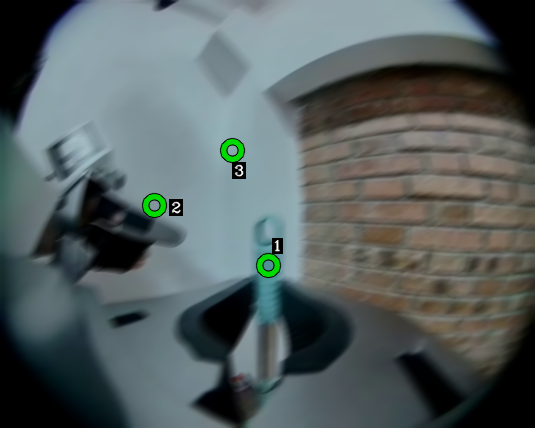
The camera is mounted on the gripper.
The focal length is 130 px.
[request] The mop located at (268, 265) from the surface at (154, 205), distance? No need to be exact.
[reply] 0.33 metres
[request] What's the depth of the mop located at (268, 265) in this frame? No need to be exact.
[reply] 0.10 metres
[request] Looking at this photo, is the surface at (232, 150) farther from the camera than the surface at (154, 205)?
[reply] Yes
